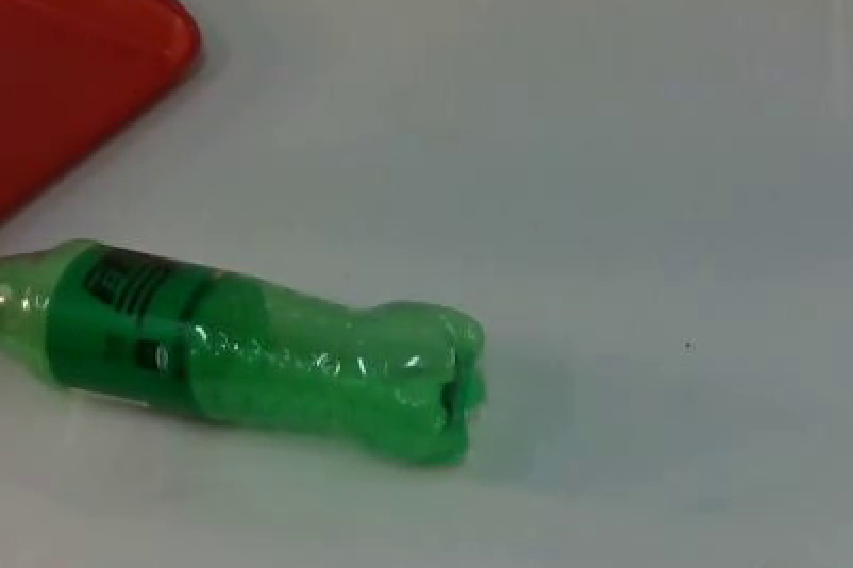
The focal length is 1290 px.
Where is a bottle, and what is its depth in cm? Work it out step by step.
Position in the image: (213, 345)
Edge pixels: (173, 410), (203, 266)
Size in pixels = sqrt((203 - 173)^2 + (410 - 266)^2) = 147 px
Actual size ≈ 5.5 cm
Distance = focal length * actual size / size in pixels = 1290 * 5.5 / 147 = 48.3 cm
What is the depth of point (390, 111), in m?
0.640
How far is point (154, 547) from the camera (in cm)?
47.3
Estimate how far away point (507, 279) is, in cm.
55.8
